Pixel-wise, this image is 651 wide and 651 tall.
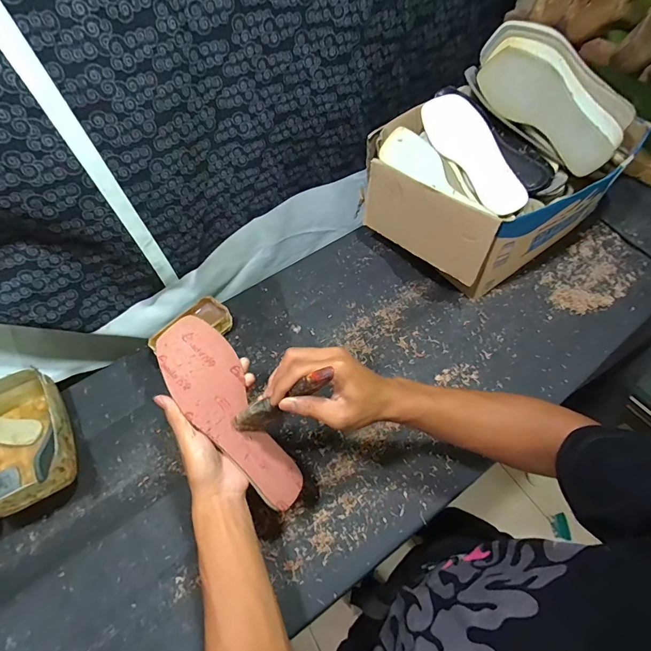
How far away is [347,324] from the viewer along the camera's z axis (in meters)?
0.681

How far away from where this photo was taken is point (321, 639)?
3.698 ft

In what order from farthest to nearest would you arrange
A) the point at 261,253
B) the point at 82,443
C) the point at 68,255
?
the point at 261,253 > the point at 68,255 > the point at 82,443

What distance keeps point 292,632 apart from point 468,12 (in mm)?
1091

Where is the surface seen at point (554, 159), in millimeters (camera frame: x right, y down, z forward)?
(365, -265, 615)

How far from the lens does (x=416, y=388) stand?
1.347 ft

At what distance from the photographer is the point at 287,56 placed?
655 millimetres

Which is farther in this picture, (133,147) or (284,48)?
(284,48)

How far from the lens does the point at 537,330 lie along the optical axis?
61.6 centimetres

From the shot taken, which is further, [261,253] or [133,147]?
[261,253]

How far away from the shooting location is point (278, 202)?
0.868m

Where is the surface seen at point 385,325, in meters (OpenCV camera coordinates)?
(0.104, 0.000, 0.669)

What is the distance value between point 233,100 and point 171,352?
0.469 m

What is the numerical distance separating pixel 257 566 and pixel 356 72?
0.806m

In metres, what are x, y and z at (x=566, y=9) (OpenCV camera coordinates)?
(0.384, -0.502, 0.614)

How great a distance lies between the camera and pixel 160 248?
70.5 centimetres

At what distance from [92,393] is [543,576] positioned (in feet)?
2.031

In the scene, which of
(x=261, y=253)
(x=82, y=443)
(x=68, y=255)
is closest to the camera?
(x=82, y=443)

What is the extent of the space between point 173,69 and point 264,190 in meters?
0.291

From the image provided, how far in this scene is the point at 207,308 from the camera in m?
0.660

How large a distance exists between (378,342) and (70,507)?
512 mm

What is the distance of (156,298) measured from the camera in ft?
2.554

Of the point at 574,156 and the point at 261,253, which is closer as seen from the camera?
the point at 574,156
